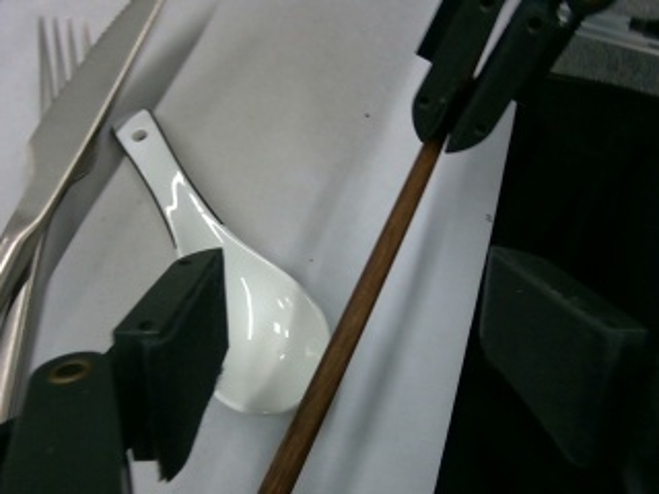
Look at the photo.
### The white ceramic spoon seen at (239, 303): more than 30 centimeters from the lens or not?
No

### Say the depth of the spot at (262, 38). Give it in centimeters. Digits only.
20.4

### The spot at (48, 336) further away than the spot at (647, 250)?
No

### Which is closer: the spot at (334, 468), the spot at (36, 95)?
spot at (334, 468)

### Can you tell how far the spot at (258, 377) is from the camera? Give it in centimeters. Digits only.
13.4

### Please report the distance between the lens and the spot at (548, 355). Give it in centimeters. Digits only.
7.8

### How far is the spot at (647, 250) away from the white ceramic spoon seen at (239, 303)? Give it in centimeters. Digits only.
18.0

